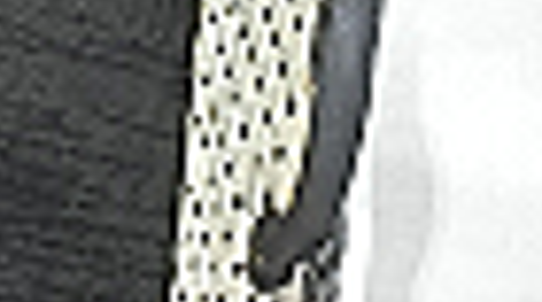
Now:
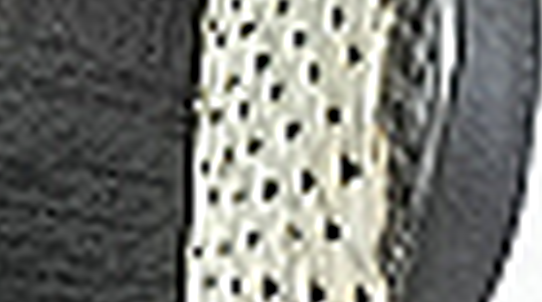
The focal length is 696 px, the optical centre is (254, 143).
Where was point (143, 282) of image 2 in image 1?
[145, 211]
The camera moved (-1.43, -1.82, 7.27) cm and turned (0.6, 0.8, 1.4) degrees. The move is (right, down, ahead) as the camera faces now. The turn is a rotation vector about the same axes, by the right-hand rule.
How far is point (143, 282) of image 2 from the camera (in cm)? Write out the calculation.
Match in image 1: (145, 211)
Lens distortion: small
Corrected for the turn = (145, 211) rotated by (-0.6, -0.8, -1.4) degrees = (137, 221)
Parallax in y = 221 - 282 = -61 px
Pixels from centre = 221 - 143 = 78 px
Depth = (focal length · move down - pixels from centre · move ahead) / parallax = (696 · (-1.82) - 78 · 7.27) / (-61) = (-1266.72 - 567.06) / (-61) = -1833.78 / (-61) = 30.1 cm
